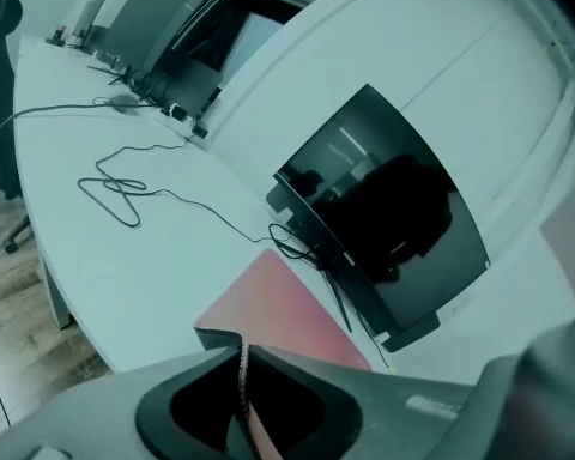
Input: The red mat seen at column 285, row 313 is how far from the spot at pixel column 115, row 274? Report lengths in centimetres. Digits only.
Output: 25.1
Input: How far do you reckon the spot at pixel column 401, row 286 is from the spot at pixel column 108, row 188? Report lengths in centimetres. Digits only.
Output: 68.6
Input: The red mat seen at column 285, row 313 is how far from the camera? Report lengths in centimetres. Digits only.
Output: 28.4
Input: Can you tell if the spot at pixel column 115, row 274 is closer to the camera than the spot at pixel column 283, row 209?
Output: Yes
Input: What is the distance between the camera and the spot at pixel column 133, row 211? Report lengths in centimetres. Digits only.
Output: 17.7
